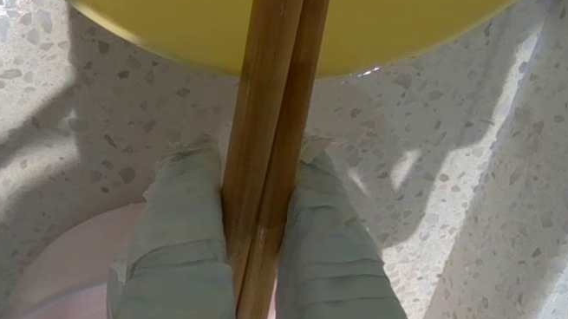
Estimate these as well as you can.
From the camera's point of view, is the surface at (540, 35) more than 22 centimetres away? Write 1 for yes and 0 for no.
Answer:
0
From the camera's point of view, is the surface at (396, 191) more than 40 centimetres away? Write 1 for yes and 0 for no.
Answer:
0
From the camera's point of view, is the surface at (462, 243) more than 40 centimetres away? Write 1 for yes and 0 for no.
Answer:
0
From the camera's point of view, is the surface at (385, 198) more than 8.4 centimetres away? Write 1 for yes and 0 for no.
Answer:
1
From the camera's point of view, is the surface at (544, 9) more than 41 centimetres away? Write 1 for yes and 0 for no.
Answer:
0
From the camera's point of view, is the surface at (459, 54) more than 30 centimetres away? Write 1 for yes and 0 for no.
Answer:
0
